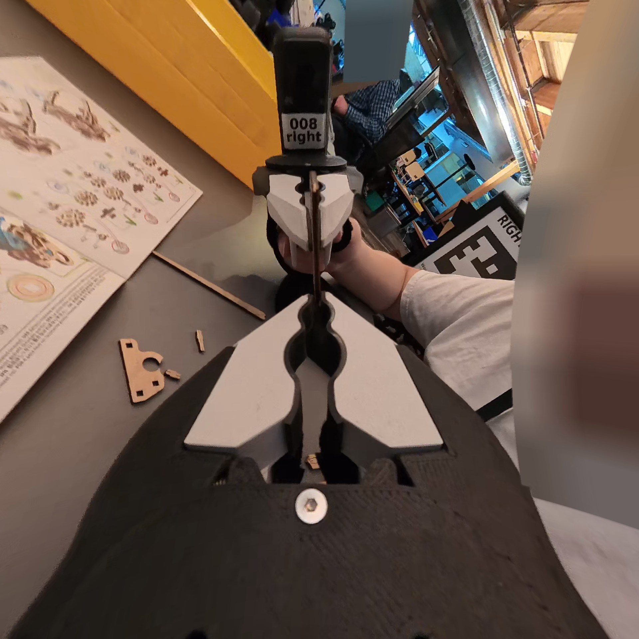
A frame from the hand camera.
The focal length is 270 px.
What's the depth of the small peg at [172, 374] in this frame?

The small peg at [172, 374] sits about 16.6 centimeters away.

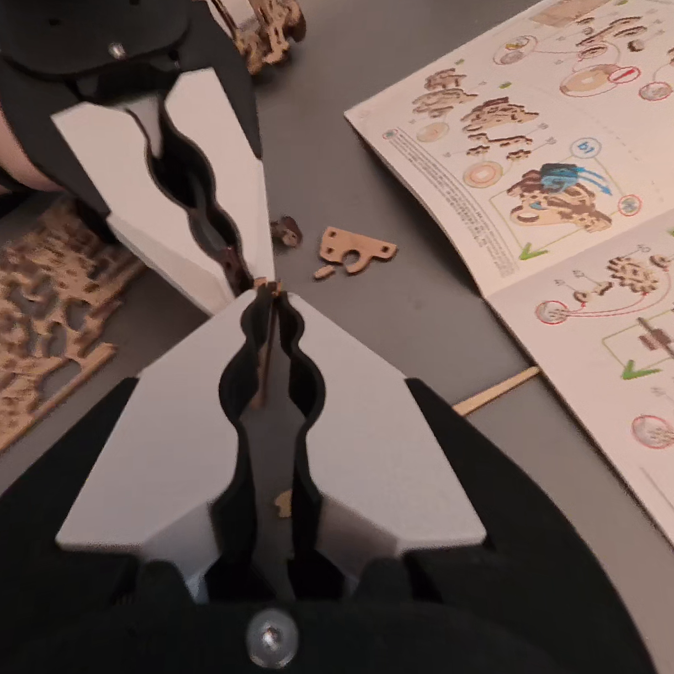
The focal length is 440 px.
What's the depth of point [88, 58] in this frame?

Point [88, 58] sits about 14.6 centimeters away.

